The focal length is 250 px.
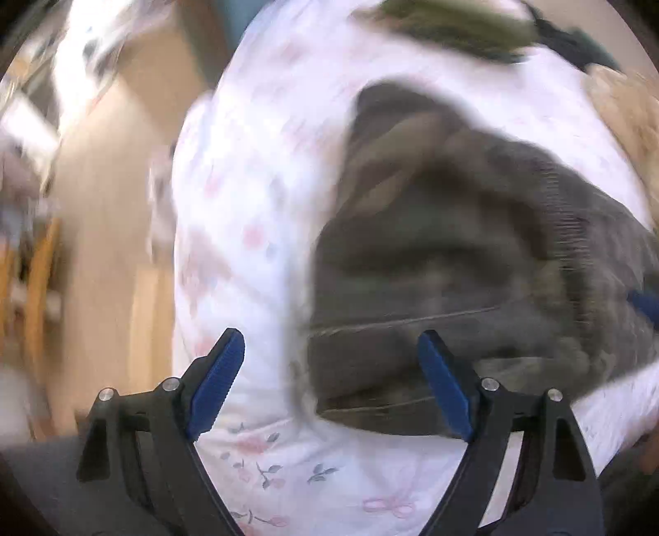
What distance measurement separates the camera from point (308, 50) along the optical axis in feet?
0.822

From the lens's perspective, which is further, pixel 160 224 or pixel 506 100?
pixel 160 224

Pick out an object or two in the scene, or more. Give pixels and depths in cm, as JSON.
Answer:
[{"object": "white floral-sheeted bed", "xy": [255, 206], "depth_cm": 18.2}]

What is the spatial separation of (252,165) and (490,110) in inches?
11.21

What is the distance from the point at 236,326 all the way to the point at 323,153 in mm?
151

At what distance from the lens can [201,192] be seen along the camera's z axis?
186 mm

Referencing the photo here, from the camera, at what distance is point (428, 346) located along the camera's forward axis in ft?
0.322

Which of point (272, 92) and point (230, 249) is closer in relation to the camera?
point (230, 249)

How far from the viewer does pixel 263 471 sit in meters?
0.128

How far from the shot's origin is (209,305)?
0.160 m

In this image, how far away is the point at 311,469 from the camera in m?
0.129

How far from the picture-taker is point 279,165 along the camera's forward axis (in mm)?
194

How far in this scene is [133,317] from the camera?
0.486 m

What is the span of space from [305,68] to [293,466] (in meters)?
0.386

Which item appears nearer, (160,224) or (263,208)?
(263,208)

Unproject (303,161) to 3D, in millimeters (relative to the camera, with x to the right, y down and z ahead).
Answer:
(-21, -86, 195)

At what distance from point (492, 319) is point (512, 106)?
0.317 metres

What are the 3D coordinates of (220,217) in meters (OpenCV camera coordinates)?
(-0.082, -0.038, 0.178)
